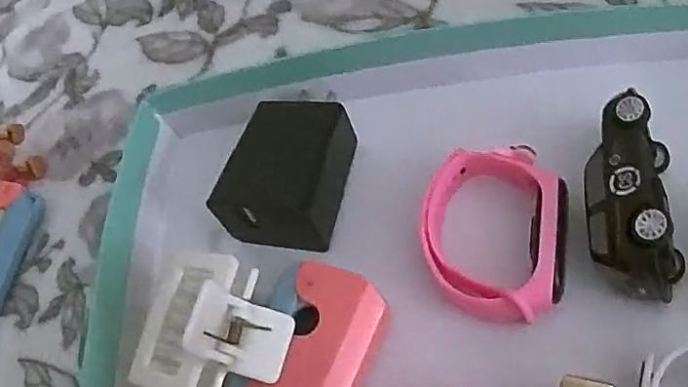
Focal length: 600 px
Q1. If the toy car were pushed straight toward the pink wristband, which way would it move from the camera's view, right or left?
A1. left

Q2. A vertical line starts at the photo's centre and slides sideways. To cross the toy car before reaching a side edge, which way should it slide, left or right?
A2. right

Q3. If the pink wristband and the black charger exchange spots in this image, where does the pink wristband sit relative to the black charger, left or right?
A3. left

